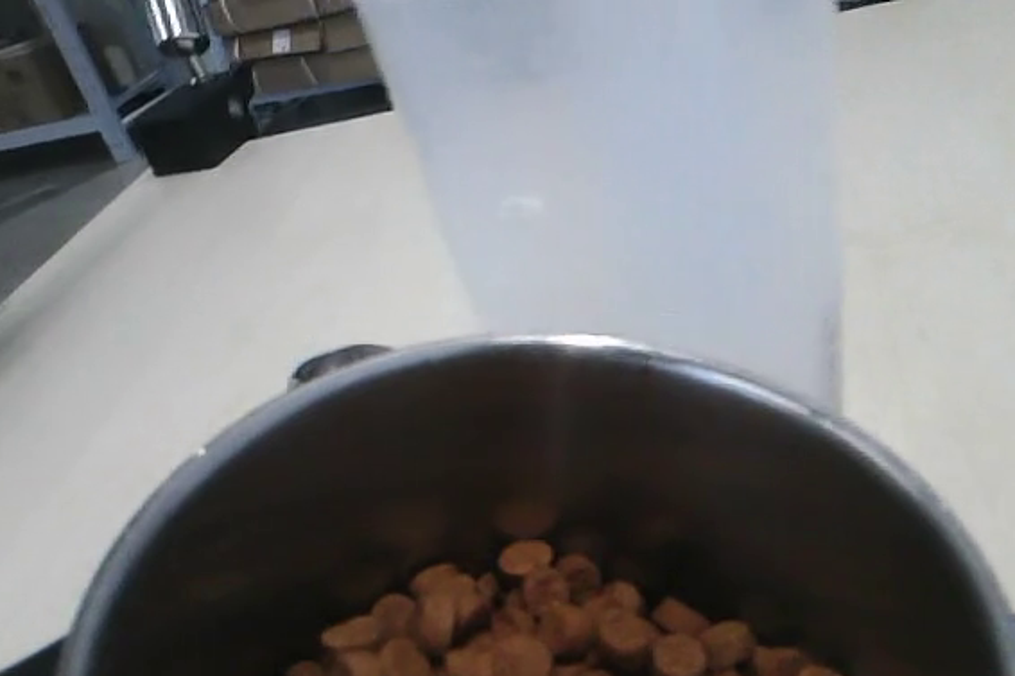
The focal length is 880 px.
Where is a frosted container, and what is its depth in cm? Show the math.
Position in the image: (626, 156)
Edge pixels: (434, 202), (832, 202)
Size in pixels = 832 − 434 = 398 px
Actual size ≈ 6.3 cm
Depth = focal length × actual size / size in pixels = 880 × 6.3 / 398 = 13.9 cm
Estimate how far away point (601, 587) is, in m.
0.10
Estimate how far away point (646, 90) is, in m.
0.13
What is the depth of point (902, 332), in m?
0.25
